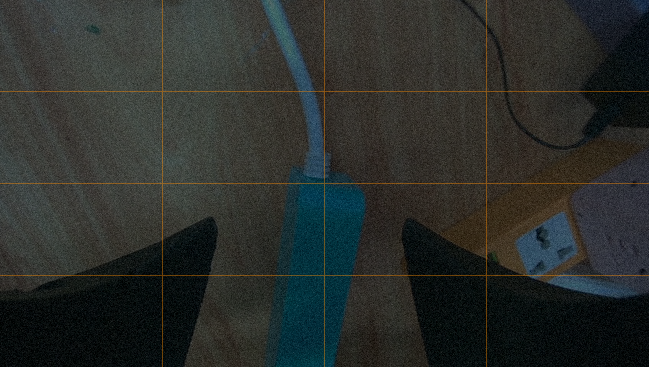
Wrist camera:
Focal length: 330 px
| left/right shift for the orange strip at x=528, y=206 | Right by 128mm. |
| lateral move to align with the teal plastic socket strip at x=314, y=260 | Right by 3mm. |
